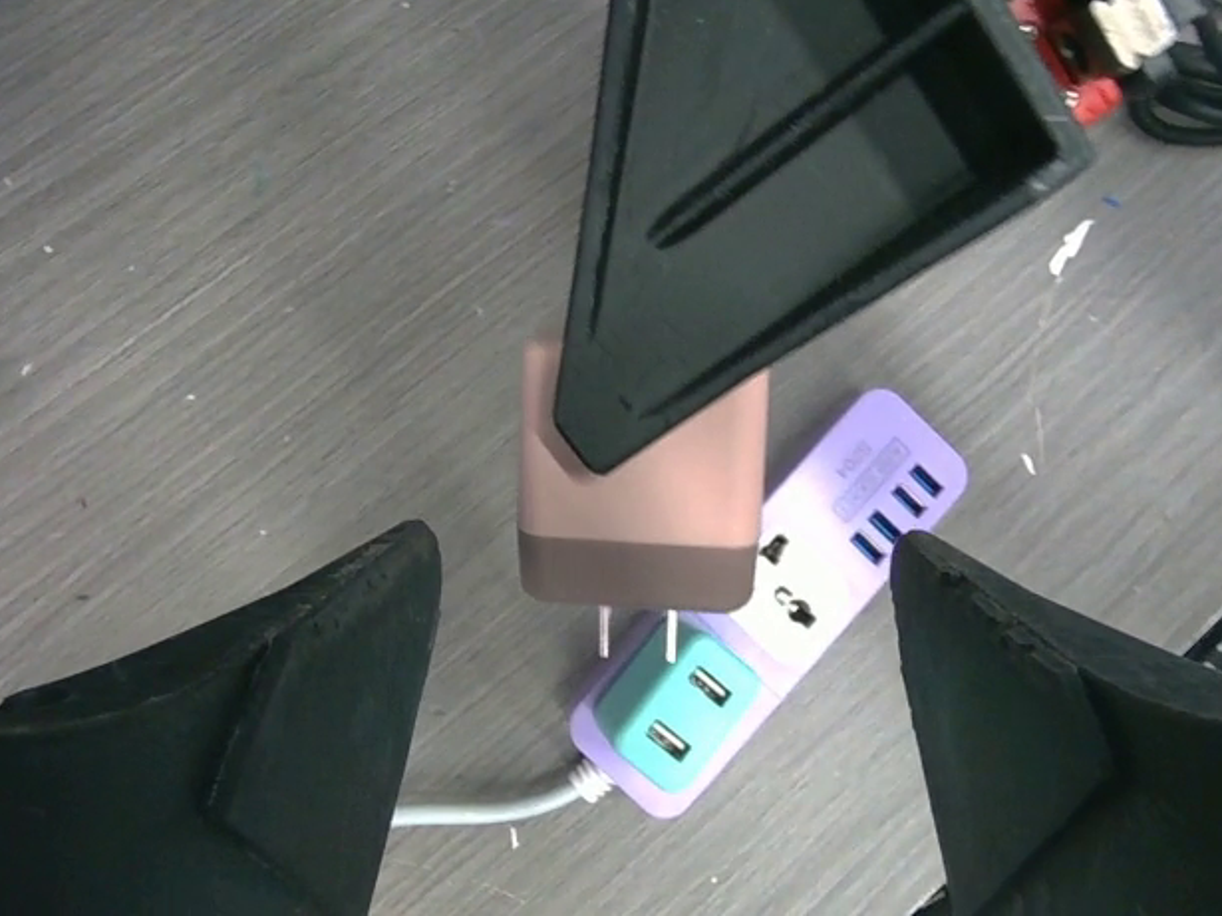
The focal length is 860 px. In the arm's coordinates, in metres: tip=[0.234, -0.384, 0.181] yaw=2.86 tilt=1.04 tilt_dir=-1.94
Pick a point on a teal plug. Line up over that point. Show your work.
Teal plug: pixel (674, 706)
Where the gripper would land: (662, 547)
Offset right in the image: about 0.014 m
Offset up in the image: about -0.039 m
Image right, in the arm's axes = (cos(yaw), sin(yaw)) = (cos(2.86), sin(2.86)) = (-0.961, 0.278)
Image up, in the arm's axes = (-sin(yaw), cos(yaw)) = (-0.278, -0.961)
Move = offset right * image right + offset up * image up = 0.014 * (-0.961, 0.278) + (-0.039) * (-0.278, -0.961) = (-0.003, 0.041) m
Target = tip + move = (0.234, -0.384) + (-0.003, 0.041) = (0.231, -0.343) m
Length of the move = sqrt((-0.003)^2 + 0.041^2) = 0.041 m
Lined up before the move (within 0.02 m)? 0.041 >= 0.02, so no
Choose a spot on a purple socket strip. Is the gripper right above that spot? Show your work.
Purple socket strip: pixel (879, 458)
Where the gripper would land: (662, 547)
Offset right in the image: about 0.091 m
Offset up in the image: about 0.036 m
Image right, in the arm's axes = (cos(yaw), sin(yaw)) = (cos(2.86), sin(2.86)) = (-0.961, 0.278)
Image up, in the arm's axes = (-sin(yaw), cos(yaw)) = (-0.278, -0.961)
Move = offset right * image right + offset up * image up = 0.091 * (-0.961, 0.278) + 0.036 * (-0.278, -0.961) = (-0.097, -0.009) m
Target = tip + move = (0.234, -0.384) + (-0.097, -0.009) = (0.137, -0.393) m
Length of the move = sqrt((-0.097)^2 + (-0.009)^2) = 0.097 m
Lined up (within 0.02 m)? 0.097 >= 0.02, so no
